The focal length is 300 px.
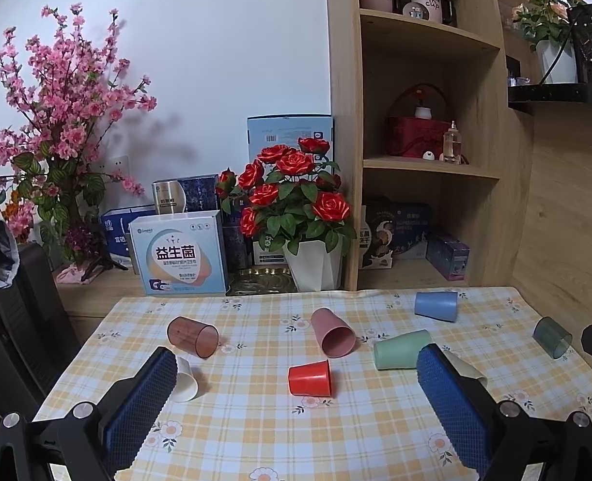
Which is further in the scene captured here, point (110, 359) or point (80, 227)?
point (80, 227)

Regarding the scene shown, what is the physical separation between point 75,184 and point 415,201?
127.6cm

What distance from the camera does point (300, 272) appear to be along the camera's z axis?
77.8 centimetres

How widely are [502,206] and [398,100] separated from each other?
1.525ft

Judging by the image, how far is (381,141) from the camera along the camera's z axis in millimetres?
970

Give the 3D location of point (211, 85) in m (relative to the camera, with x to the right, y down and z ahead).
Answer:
(-0.293, -0.546, 0.918)

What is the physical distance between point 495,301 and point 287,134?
2.662 ft

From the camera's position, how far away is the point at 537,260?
25.44 inches

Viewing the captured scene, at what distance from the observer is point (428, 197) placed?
1.040 metres

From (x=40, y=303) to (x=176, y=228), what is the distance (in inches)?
19.22

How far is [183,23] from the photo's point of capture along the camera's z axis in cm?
82.1

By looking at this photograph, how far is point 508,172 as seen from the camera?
662 mm

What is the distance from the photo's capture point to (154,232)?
78.7 centimetres

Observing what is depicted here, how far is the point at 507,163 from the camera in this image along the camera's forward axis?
65.4cm

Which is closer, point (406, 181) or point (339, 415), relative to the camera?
point (339, 415)

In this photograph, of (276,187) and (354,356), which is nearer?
(354,356)

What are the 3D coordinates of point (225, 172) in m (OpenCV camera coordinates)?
(-0.189, -0.183, 0.770)
